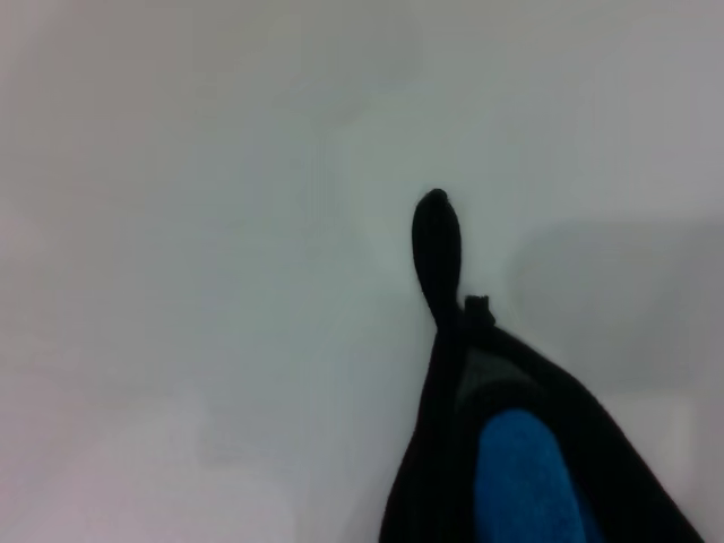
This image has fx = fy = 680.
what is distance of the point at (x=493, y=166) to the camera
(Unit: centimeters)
24.2 centimeters
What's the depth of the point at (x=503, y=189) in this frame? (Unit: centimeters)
24.1 centimeters
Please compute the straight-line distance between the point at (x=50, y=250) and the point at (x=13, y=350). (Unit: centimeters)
3.5 centimeters
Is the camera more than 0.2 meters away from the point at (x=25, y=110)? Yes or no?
yes
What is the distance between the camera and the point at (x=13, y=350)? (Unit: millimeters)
231 millimeters
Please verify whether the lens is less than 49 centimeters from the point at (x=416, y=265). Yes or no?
yes
